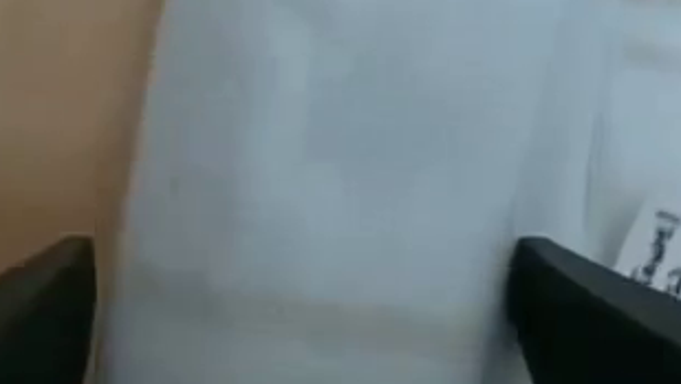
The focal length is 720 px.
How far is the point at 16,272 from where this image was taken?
8.3 centimetres

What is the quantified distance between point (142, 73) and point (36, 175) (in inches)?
0.98

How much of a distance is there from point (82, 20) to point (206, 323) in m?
0.06

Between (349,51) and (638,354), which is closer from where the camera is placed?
(638,354)

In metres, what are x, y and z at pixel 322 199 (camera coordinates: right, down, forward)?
(-0.003, 0.001, 0.107)

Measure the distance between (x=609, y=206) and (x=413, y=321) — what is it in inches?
2.10

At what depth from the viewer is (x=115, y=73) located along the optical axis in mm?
119

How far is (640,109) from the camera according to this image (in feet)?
0.48

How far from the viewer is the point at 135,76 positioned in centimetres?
12.0

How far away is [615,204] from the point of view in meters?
0.14

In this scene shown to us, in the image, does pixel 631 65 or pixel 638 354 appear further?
pixel 631 65

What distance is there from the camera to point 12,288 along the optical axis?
78mm

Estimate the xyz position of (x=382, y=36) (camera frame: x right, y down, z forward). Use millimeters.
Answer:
(6, -24, 111)

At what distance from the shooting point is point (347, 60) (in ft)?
0.36

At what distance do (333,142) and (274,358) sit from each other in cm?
3.3

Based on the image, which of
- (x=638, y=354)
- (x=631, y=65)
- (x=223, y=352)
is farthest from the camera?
(x=631, y=65)

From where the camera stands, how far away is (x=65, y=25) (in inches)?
4.57

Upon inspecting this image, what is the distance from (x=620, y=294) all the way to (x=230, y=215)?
2.00 inches

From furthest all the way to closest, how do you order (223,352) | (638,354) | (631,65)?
1. (631,65)
2. (223,352)
3. (638,354)

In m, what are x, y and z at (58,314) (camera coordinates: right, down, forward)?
(-0.034, 0.015, 0.084)

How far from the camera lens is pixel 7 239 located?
11.3cm
